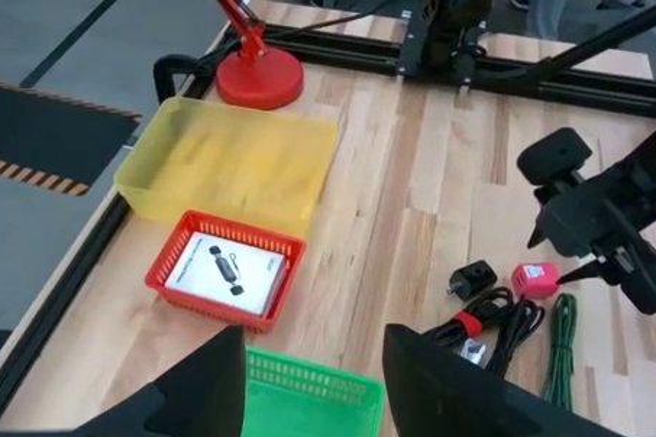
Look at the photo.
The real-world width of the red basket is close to 151 millimeters.
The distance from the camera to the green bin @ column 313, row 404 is 484 millimeters.
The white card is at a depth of 535 millimeters.
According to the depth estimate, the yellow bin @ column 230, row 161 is 694 millimeters from the camera.
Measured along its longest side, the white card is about 117 millimeters.
